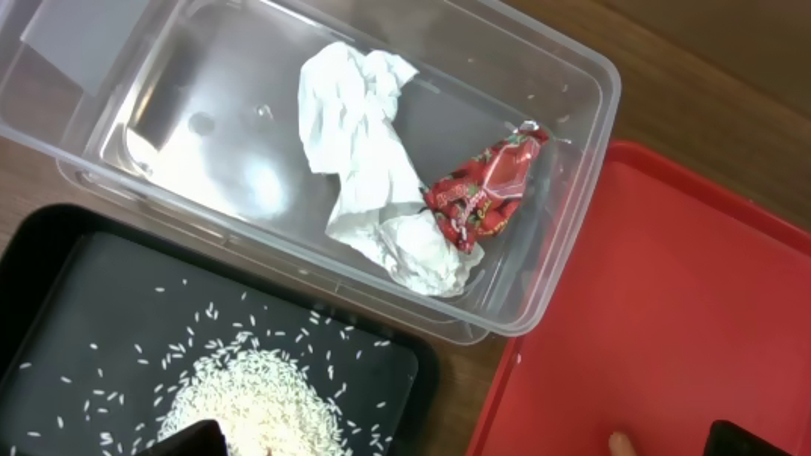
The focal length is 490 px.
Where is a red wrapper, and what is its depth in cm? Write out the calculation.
Position in the image: (484, 191)
Edges: (478, 158), (514, 213)
Size in the image = sqrt((514 - 478)^2 + (213 - 158)^2) = 66 px
Actual size ≈ 5.0 cm
Depth = focal length * actual size / size in the image = 490 * 5.0 / 66 = 37.1 cm
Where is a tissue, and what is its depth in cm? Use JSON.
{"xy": [369, 151], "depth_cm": 32.8}
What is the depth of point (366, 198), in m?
0.325
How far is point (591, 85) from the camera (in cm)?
31.6
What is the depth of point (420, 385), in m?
0.361
